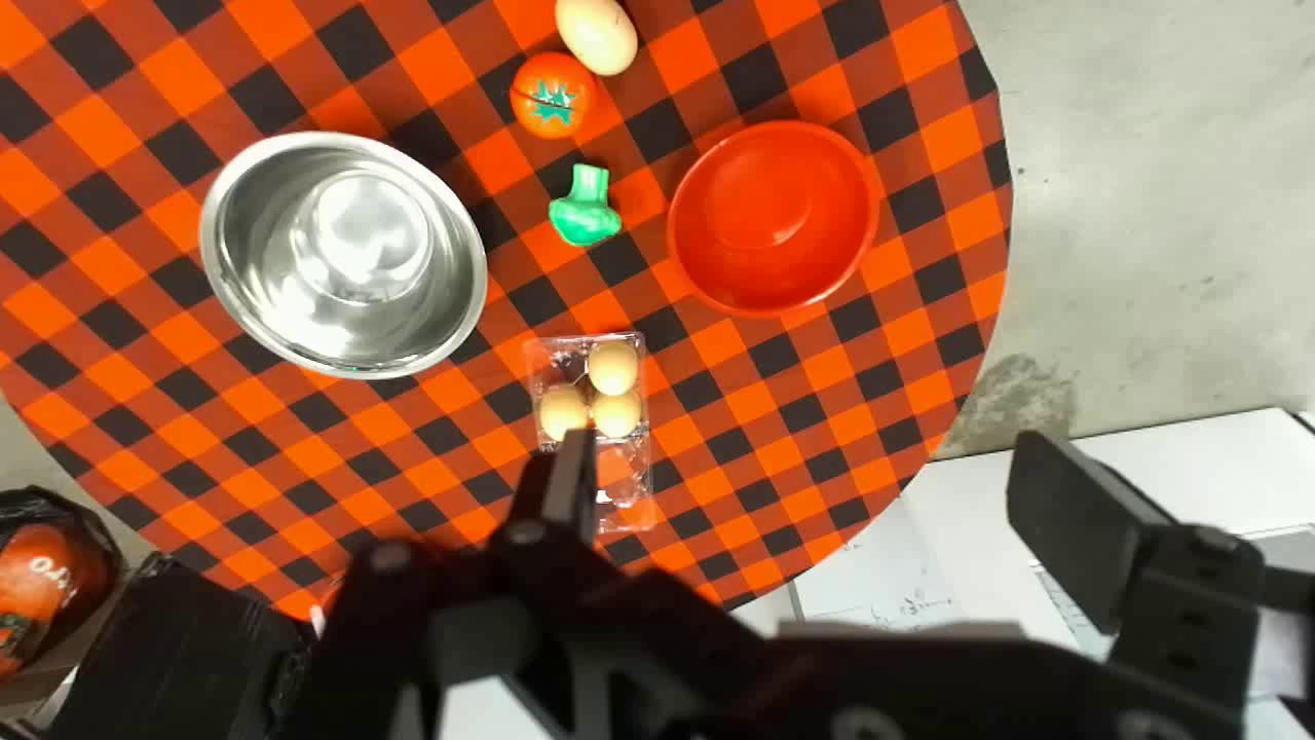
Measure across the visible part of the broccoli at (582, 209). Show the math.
Actual size ≈ 5.9 cm
Opposite edges: (572, 169), (591, 244)
Size in pixels = √((591 - 572)² + (244 - 169)²) = 77 px
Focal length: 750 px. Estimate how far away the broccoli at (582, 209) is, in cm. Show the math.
Depth = focal length · actual size / size in pixels = 750 · 5.9 / 77 = 57.5 cm
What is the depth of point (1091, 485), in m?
0.132
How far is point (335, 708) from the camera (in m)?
0.083
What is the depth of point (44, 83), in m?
0.526
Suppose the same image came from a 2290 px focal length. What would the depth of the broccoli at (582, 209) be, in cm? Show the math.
Depth = focal length · actual size / size in pixels = 2290 · 5.9 / 77 = 175.5 cm
